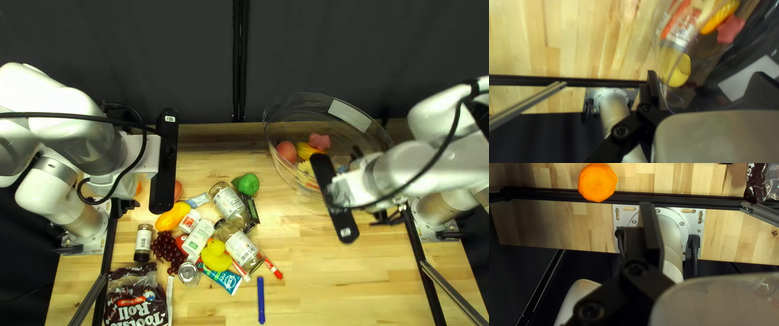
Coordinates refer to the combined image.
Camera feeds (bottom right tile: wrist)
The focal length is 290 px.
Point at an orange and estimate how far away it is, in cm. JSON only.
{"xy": [597, 181], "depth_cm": 51.9}
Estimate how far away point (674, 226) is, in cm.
54.3
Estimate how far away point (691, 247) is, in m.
0.608
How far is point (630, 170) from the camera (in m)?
0.559
